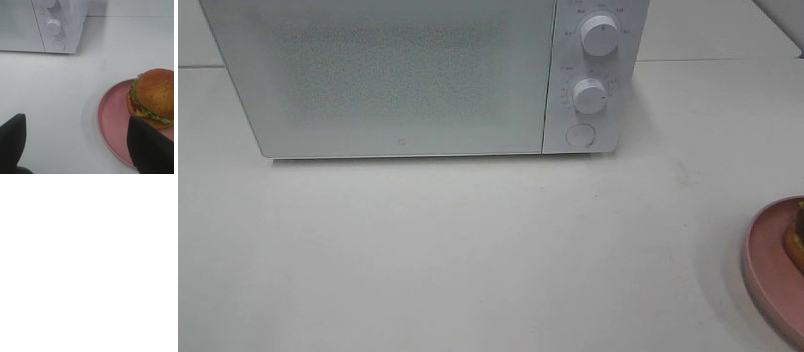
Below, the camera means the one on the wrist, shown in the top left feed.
Operator: How far left or right of the fingertips is the burger seen at (161, 97)? [centimeters]
Robot: 14.6 centimetres right
Operator: Give the lateral move that would center the gripper on the round pink plate seen at (117, 123). [centimeters]
Robot: 8.6 centimetres right
Operator: In gripper-forward terms, how far away is the burger seen at (161, 97) from the tips? [centimeters]
Robot: 17.8 centimetres
Operator: How far does the arm still need to advance before the fingertips are even with the round pink plate seen at (117, 123)? [centimeters]
Robot: 22.6 centimetres
